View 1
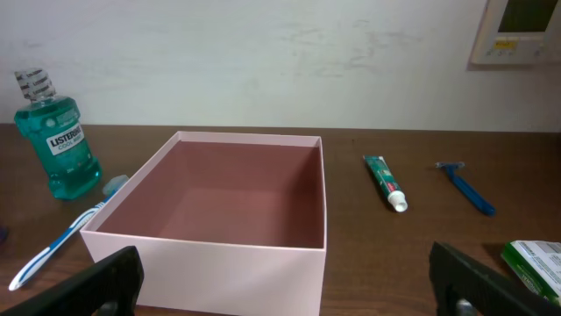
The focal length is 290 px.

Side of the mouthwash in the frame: left.
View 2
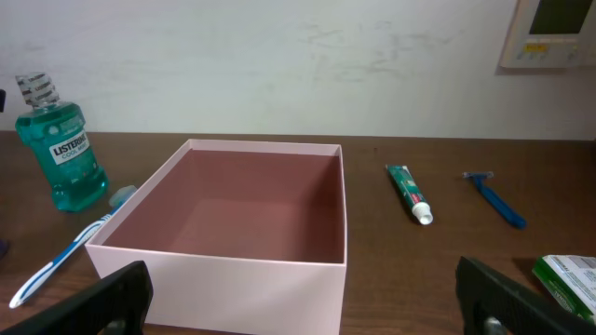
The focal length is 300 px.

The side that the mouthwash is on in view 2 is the left.
